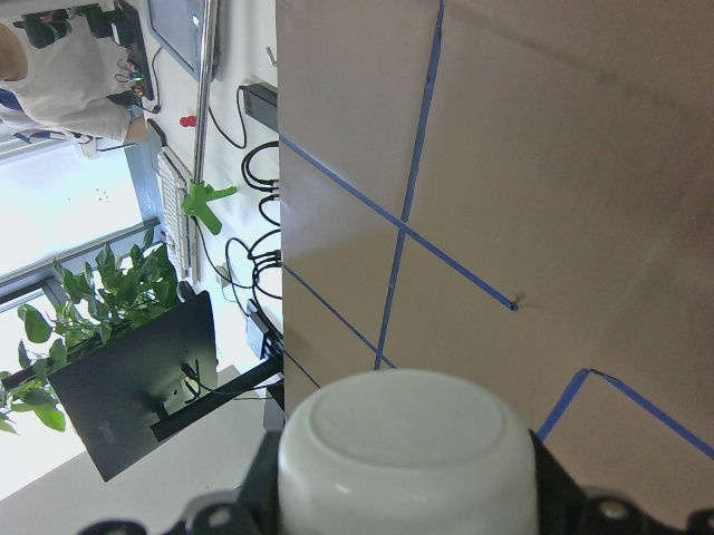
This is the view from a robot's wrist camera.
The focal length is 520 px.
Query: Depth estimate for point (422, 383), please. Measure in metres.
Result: 0.137 metres
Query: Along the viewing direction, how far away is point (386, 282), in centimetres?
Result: 66.4 centimetres
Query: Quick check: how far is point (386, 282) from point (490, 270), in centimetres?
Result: 17.4 centimetres
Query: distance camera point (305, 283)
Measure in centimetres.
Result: 84.2 centimetres
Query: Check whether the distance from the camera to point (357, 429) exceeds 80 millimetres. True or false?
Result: true
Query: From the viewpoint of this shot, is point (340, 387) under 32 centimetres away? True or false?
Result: true
